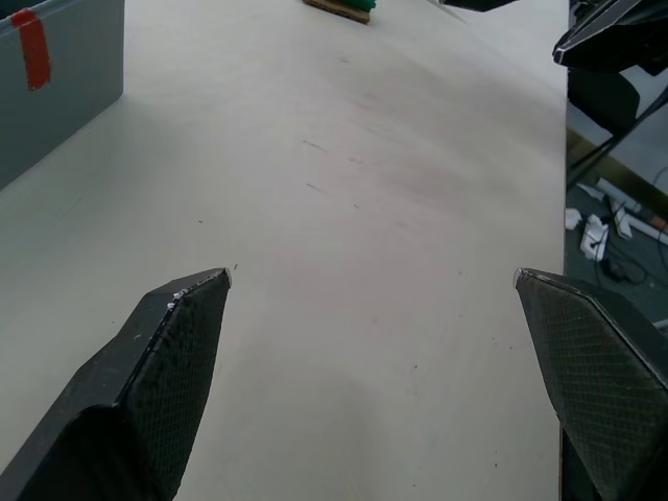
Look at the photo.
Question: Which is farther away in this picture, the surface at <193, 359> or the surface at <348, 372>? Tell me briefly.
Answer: the surface at <348, 372>

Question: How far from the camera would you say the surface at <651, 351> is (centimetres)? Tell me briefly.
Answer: 6.1 centimeters or so.

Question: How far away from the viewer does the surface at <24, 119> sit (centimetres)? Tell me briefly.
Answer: Depth: 12.2 centimeters.

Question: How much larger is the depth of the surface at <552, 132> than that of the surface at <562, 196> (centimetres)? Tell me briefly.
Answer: About 5.0 centimeters.

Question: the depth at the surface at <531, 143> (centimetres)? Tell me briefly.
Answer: That's 27.4 centimeters.

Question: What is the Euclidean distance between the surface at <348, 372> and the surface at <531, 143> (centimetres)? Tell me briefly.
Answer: roughly 22.2 centimeters

